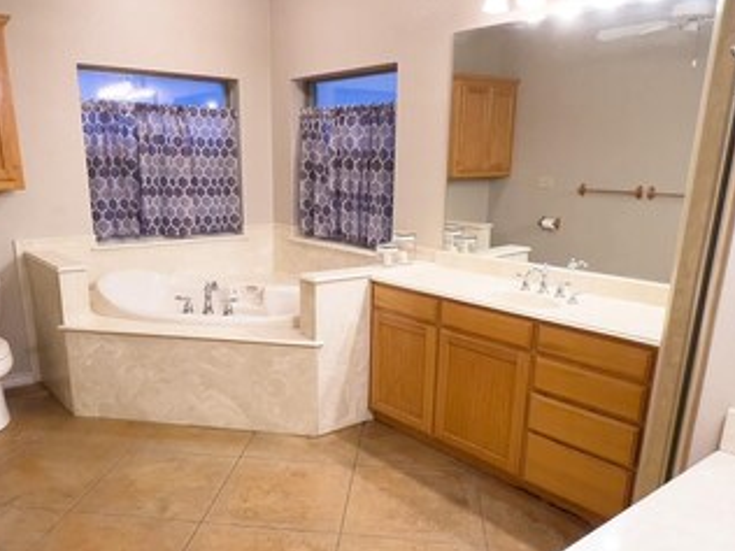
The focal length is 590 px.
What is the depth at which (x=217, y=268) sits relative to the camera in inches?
182

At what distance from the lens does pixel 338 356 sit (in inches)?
126

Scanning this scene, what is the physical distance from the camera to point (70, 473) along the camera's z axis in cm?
274

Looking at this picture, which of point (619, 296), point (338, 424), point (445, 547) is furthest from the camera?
point (338, 424)

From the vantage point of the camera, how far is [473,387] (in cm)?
275

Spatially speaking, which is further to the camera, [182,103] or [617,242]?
[182,103]

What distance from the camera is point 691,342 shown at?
151 centimetres

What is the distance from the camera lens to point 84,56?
12.8 feet

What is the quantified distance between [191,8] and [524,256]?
2.90 metres

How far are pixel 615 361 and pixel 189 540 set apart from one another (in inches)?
70.7

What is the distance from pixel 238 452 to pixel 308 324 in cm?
77

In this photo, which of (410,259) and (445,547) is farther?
(410,259)

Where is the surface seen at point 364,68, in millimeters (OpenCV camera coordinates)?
(-37, -1288, 3995)

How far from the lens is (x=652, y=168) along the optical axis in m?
2.67

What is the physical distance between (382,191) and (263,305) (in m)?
1.12

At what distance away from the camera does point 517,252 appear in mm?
3219

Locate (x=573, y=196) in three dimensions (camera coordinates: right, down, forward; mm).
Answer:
(979, -355, 2973)

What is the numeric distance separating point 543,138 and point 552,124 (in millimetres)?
77

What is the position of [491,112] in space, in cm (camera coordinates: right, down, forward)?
(65, -83, 330)

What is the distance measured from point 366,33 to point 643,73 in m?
1.79

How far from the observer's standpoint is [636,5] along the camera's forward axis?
107 inches

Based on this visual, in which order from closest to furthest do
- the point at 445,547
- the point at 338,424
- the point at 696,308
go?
the point at 696,308
the point at 445,547
the point at 338,424

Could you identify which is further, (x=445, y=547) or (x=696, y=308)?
(x=445, y=547)
